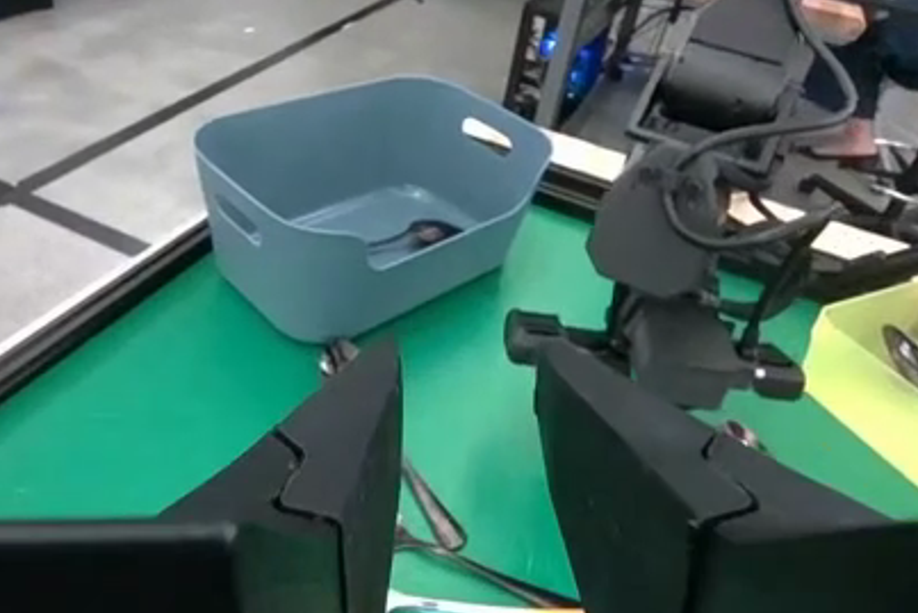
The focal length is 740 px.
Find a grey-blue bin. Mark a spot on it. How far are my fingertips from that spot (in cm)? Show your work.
Where the fingertips would meet: pixel (470, 373), depth ~ 11.0 cm
Grey-blue bin: pixel (347, 201), depth ~ 70.0 cm
Ahead = object depth - fingertip depth = 70.0 - 11.0 = 59.0 cm
Right of the fingertips ~ -6.2 cm
Down from the fingertips ~ -5.9 cm
Straight-line distance = sqrt(ahead**2 + right**2 + down**2) = sqrt(59.0**2 + (-6.2)**2 + (-5.9)**2) = 59.6 cm
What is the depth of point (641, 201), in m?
0.381
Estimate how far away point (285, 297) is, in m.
0.522
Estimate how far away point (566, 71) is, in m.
2.027
